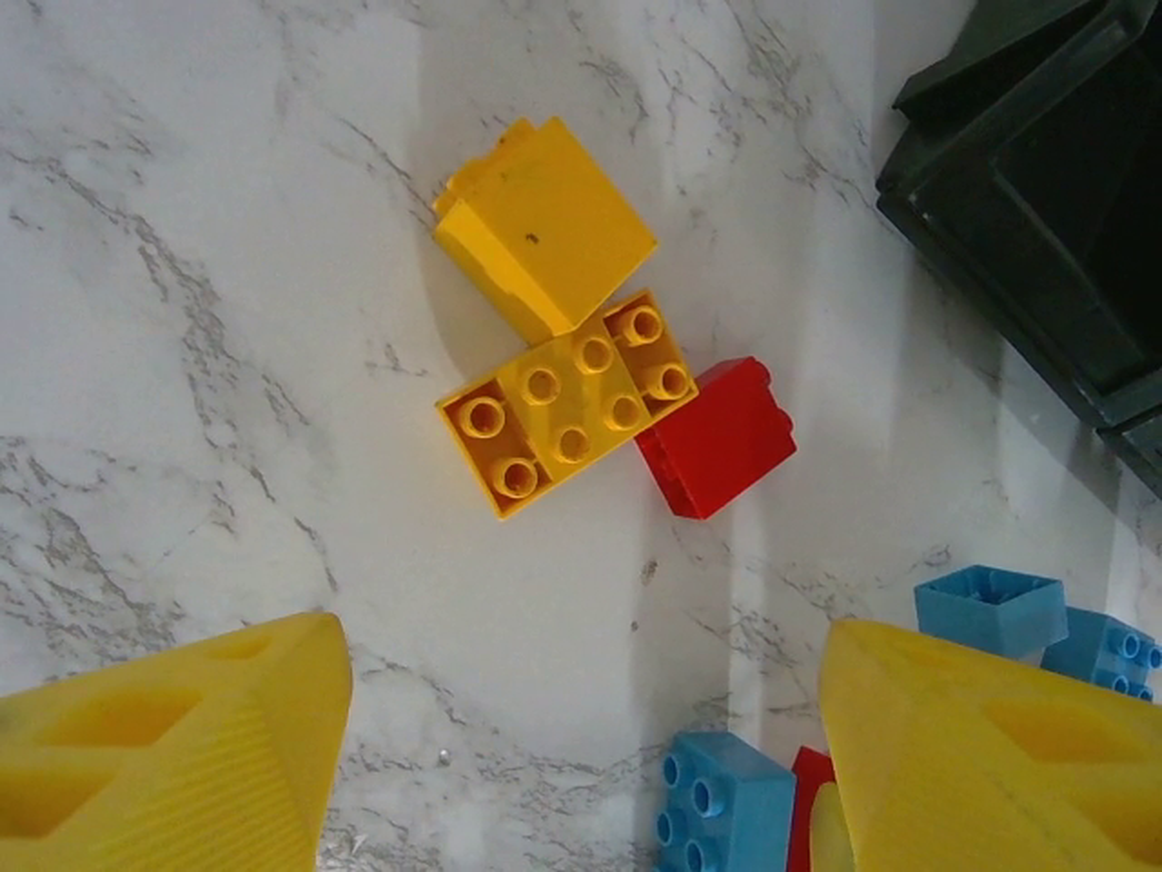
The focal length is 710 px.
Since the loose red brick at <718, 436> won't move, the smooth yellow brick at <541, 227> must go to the right in the image to meet it.
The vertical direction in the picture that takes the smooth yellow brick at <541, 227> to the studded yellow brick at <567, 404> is down.
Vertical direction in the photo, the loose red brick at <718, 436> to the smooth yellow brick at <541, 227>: up.
